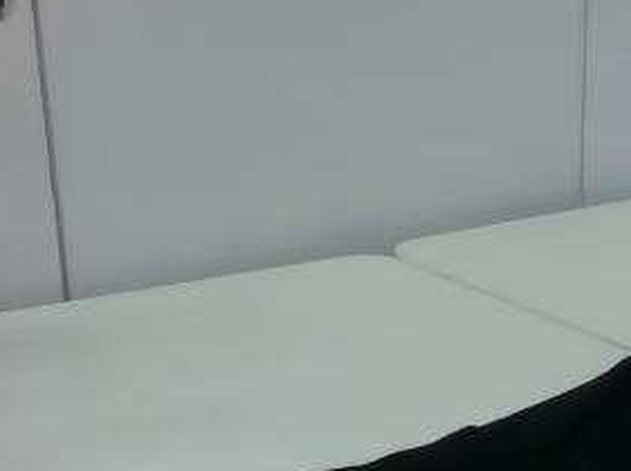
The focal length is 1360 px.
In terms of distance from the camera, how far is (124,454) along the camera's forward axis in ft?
1.916

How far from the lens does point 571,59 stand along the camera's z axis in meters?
0.965

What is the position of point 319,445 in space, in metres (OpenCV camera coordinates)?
(0.002, 0.091, 0.585)

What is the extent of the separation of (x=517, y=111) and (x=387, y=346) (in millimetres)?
303

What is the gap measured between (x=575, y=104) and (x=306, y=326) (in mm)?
329

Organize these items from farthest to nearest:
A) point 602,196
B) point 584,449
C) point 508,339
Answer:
point 602,196 → point 508,339 → point 584,449

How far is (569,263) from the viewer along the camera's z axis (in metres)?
0.851

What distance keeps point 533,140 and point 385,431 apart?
0.422 metres

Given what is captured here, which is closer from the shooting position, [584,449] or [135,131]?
[584,449]

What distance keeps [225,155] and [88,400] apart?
0.837 feet

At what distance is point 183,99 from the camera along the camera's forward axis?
2.772 feet

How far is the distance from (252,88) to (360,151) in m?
0.091

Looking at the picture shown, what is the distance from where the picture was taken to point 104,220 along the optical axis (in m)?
0.841

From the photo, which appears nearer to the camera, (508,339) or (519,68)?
(508,339)

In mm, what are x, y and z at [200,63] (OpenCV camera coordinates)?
(-70, -105, 844)

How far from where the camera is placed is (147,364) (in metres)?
0.700

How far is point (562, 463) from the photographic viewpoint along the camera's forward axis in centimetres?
54.2

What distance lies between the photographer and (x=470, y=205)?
0.959 metres

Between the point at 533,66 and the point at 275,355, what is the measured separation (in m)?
0.353

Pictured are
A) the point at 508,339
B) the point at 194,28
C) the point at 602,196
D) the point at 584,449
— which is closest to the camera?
the point at 584,449

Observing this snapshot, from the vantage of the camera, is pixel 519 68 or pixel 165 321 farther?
pixel 519 68

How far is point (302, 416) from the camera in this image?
0.619 meters

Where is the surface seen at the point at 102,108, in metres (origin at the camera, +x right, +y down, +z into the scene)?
(-0.127, -0.076, 0.824)
